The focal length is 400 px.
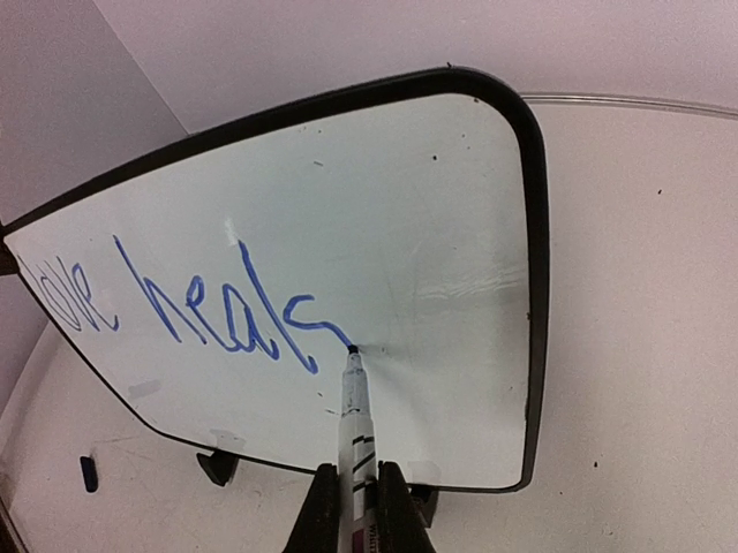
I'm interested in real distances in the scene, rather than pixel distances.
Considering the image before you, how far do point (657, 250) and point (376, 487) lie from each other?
0.954 feet

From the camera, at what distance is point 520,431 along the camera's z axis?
0.14 metres

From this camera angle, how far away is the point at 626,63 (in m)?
0.35

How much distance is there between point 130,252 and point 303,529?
0.13 m

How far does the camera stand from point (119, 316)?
18.4 cm

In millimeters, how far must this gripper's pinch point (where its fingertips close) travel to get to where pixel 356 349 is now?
54

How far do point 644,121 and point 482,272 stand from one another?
390 millimetres

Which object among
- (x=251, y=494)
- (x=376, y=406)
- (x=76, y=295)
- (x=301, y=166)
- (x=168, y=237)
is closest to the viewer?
(x=301, y=166)

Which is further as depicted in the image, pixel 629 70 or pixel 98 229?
pixel 629 70

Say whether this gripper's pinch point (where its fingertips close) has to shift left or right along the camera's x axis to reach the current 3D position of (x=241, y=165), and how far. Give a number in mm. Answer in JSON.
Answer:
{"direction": "left", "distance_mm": 35}

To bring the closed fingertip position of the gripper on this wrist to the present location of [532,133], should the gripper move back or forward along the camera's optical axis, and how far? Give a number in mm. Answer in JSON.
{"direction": "back", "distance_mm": 17}

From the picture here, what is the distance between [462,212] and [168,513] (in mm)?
334

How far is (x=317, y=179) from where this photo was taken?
10.0 centimetres

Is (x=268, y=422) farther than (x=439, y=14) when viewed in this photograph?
No

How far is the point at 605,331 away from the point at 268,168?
0.804 feet

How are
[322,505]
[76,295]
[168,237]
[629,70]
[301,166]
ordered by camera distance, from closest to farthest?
1. [322,505]
2. [301,166]
3. [168,237]
4. [76,295]
5. [629,70]

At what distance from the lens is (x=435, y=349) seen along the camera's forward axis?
12.9 centimetres

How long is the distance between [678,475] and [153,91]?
0.95 m

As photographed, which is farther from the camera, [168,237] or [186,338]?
[186,338]

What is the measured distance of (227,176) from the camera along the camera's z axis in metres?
0.11

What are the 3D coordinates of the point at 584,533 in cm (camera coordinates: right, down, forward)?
(12.9, 14.8, 17.1)

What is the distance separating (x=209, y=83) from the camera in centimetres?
62.5

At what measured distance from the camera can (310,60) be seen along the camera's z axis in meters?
0.53

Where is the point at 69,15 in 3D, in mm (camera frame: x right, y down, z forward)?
(-530, -478, 476)

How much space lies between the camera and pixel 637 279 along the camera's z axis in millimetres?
246

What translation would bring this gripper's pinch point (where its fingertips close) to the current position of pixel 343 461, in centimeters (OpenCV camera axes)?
(-0.7, -0.4, 0.0)

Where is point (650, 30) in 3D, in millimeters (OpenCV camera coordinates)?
(325, -277, 301)
